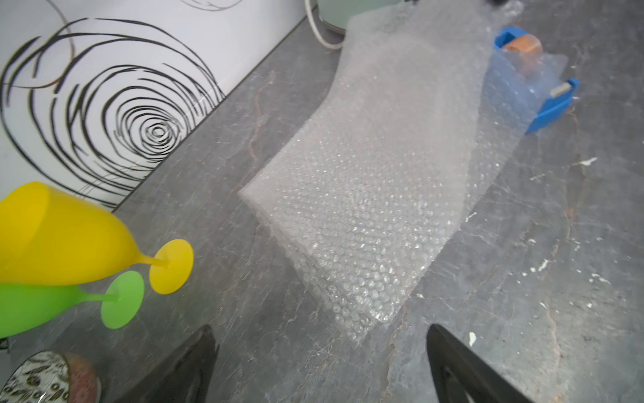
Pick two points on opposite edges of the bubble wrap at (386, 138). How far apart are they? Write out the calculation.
Actual size ≈ 25.5 cm
Opposite edges: (326, 98), (477, 199)
Size in the image = sqrt((477 - 326)^2 + (199 - 98)^2) = 182 px
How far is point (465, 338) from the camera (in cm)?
21.3
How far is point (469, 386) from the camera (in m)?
0.068
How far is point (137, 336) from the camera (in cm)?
30.4
